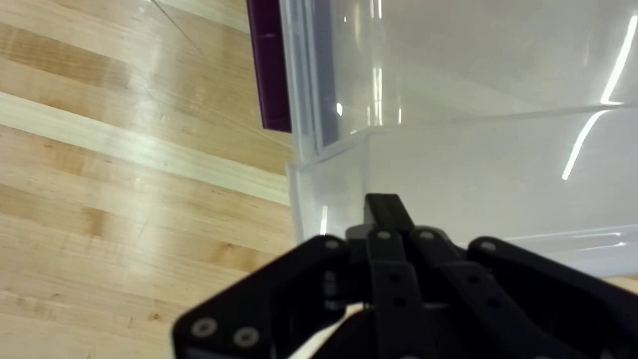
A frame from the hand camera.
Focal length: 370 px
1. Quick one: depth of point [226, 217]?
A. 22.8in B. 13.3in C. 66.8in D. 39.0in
B
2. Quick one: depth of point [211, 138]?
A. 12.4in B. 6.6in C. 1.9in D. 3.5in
A
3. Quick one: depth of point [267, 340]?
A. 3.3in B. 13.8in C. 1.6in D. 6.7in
A
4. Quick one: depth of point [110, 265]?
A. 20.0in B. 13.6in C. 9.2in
B
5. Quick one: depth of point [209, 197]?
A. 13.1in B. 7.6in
A
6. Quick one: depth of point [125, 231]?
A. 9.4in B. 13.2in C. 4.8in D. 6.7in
B
